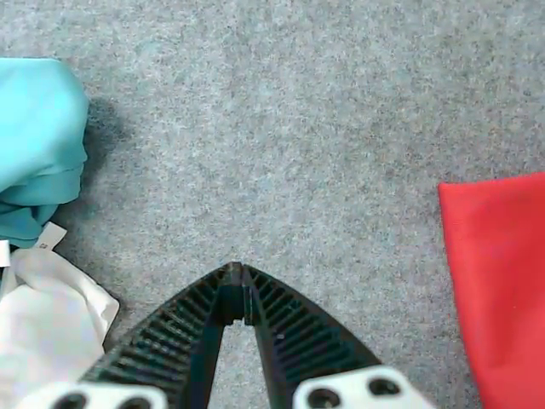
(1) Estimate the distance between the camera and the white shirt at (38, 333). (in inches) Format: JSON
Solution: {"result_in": 7.7}
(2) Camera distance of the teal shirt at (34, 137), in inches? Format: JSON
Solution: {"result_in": 7.4}
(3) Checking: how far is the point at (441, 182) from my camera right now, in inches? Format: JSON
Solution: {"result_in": 8.9}
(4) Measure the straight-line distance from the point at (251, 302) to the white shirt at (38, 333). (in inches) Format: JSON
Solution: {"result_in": 5.6}
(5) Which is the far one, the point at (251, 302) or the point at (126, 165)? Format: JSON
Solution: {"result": "point at (126, 165)"}
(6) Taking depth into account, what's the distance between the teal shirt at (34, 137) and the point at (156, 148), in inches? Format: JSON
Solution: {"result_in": 2.6}
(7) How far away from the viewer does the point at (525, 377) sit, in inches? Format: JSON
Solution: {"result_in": 8.7}
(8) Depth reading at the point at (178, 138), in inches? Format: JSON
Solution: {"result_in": 9.2}
